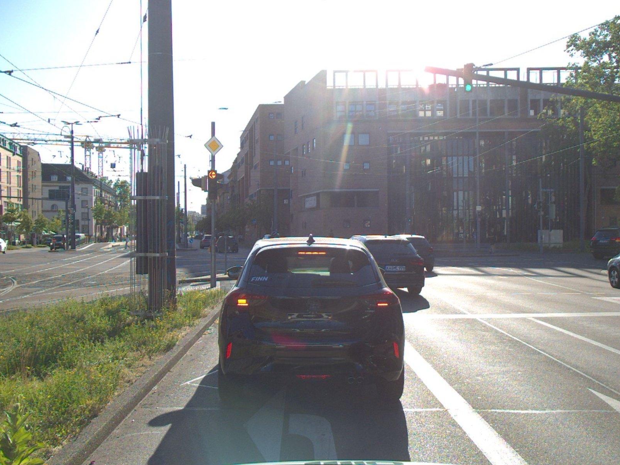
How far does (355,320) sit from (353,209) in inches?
2738

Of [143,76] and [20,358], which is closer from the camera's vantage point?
[20,358]

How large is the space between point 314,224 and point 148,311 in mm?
68192

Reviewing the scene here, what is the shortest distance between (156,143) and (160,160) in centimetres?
28

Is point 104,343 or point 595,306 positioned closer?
point 104,343

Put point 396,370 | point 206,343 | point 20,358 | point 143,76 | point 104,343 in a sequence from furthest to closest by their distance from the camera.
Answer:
point 143,76 → point 206,343 → point 104,343 → point 20,358 → point 396,370

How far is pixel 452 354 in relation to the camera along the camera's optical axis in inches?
311

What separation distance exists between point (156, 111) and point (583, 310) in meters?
9.04

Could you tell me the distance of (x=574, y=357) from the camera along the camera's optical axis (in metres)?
7.82

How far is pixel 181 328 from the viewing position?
9.35m

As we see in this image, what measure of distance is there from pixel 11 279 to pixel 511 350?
2198 cm

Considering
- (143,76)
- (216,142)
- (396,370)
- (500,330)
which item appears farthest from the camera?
(216,142)

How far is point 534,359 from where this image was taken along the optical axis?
7665mm

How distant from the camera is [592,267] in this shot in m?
28.3

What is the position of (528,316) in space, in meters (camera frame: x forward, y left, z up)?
(11.57, -4.07, -1.49)

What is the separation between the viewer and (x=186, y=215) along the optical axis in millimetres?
77176

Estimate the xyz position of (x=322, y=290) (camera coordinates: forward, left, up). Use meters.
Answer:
(5.16, -0.10, -0.46)

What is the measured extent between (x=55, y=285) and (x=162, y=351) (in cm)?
1535

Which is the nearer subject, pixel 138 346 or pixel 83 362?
pixel 83 362

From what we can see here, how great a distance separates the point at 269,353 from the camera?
17.1ft

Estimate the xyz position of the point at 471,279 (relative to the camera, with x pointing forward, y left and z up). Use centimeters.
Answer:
(2118, -548, -152)

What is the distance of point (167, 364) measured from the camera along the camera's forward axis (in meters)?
6.81

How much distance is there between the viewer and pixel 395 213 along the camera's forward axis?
75.9m
